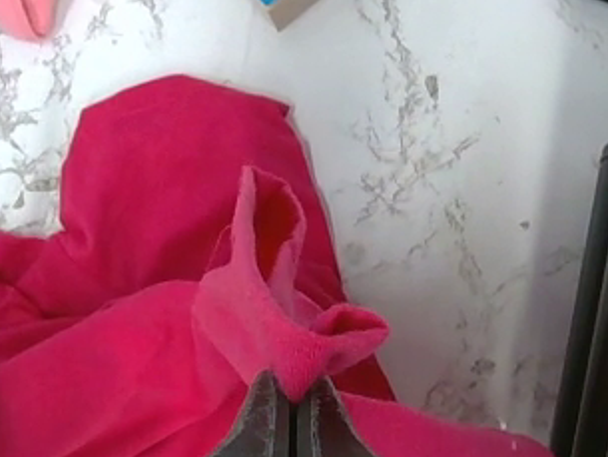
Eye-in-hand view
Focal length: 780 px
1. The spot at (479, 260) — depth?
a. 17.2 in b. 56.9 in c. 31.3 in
a. 17.2 in
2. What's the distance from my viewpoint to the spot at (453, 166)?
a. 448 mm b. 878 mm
a. 448 mm
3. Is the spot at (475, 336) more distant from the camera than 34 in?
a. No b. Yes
a. No
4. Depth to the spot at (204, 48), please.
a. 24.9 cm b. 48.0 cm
b. 48.0 cm
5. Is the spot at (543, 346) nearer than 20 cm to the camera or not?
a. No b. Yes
a. No
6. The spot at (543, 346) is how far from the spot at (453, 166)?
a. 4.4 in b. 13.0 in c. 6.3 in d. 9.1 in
a. 4.4 in
